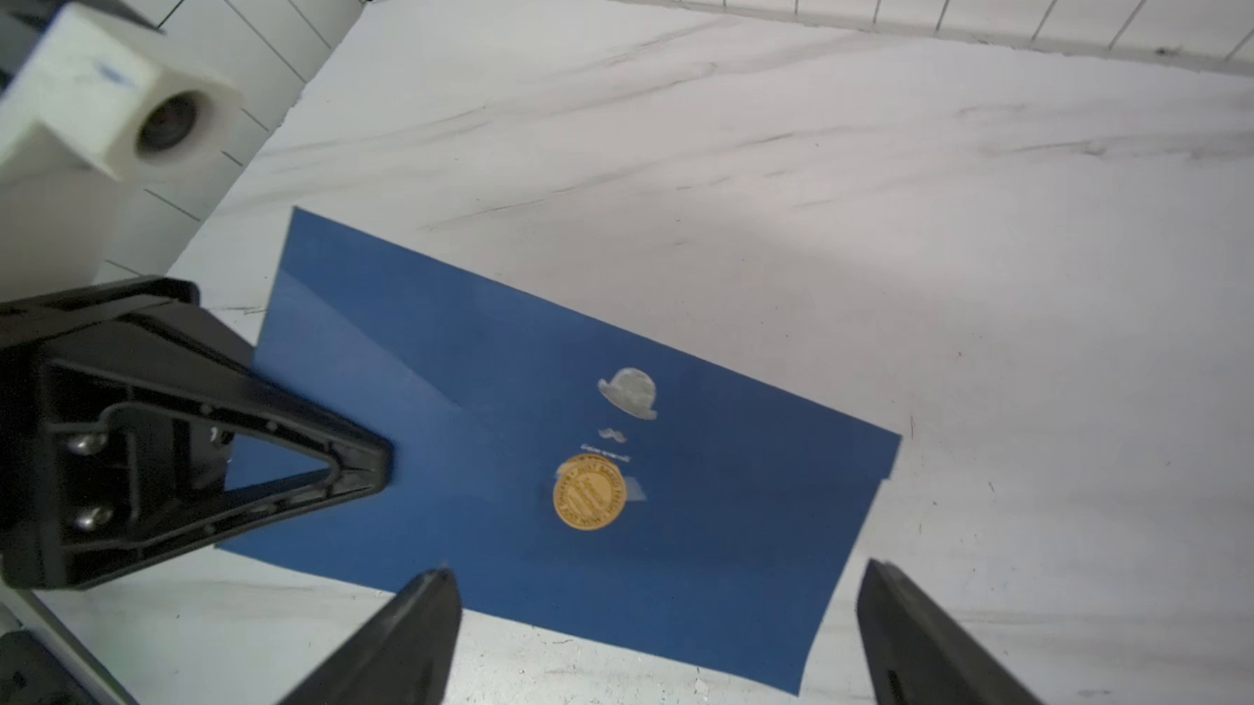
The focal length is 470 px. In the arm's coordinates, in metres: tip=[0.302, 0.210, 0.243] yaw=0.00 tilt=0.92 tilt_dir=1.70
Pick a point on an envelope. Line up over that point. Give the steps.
Envelope: at (498, 386)
Spot straight below the gripper: (702, 583)
Error right in the image ≈ -0.056 m
Error up in the image ≈ 0.052 m
Image right, in the arm's axes = (cos(yaw), sin(yaw)) = (cos(0.00), sin(0.00)) = (1.000, 0.000)
Image up, in the arm's axes = (-sin(yaw), cos(yaw)) = (0.000, 1.000)
Move = error right · image right + error up · image up = -0.056 · (1.000, 0.000) + 0.052 · (0.000, 1.000) = (-0.056, 0.052) m
Target = tip + move = (0.302, 0.210) + (-0.056, 0.052) = (0.246, 0.262) m
Distance to move = √((-0.056)² + 0.052²) = 0.076 m
Lined up before moving (within 0.02 m)? 0.076 ≥ 0.02, so no
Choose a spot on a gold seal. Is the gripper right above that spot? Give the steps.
Gold seal: at (587, 494)
Spot straight below the gripper: (702, 583)
Error right in the image ≈ -0.034 m
Error up in the image ≈ 0.025 m
Image right, in the arm's axes = (cos(yaw), sin(yaw)) = (cos(0.00), sin(0.00)) = (1.000, 0.000)
Image up, in the arm's axes = (-sin(yaw), cos(yaw)) = (0.000, 1.000)
Move = error right · image right + error up · image up = -0.034 · (1.000, 0.000) + 0.025 · (0.000, 1.000) = (-0.034, 0.025) m
Target = tip + move = (0.302, 0.210) + (-0.034, 0.025) = (0.268, 0.235) m
Distance to move = √((-0.034)² + 0.025²) = 0.042 m
Lined up (within 0.02 m)? 0.042 ≥ 0.02, so no
